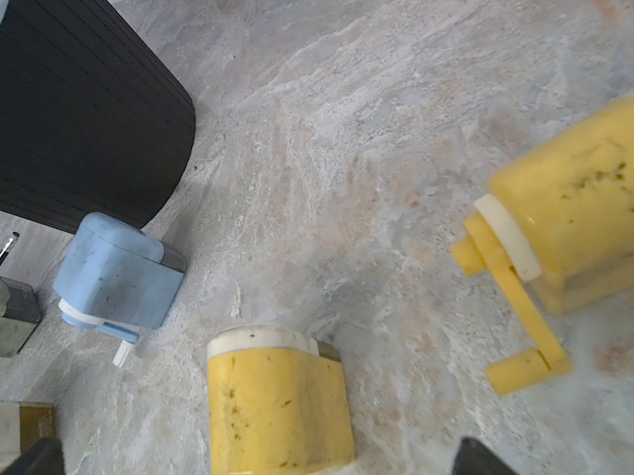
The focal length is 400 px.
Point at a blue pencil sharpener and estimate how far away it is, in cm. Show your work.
Location: (120, 275)
Edges: (62, 264), (165, 316)
Apparent size = sqrt((165 - 62)**2 + (316 - 264)**2) = 115 px
Physical size ~ 8.5 cm
Depth = focal length * physical size / apparent size = 400 * 8.5 / 115 = 29.6 cm
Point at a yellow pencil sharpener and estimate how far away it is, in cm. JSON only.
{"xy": [280, 410], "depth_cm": 17.4}
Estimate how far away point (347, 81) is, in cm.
31.5
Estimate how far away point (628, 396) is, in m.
0.172
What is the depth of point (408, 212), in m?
0.252
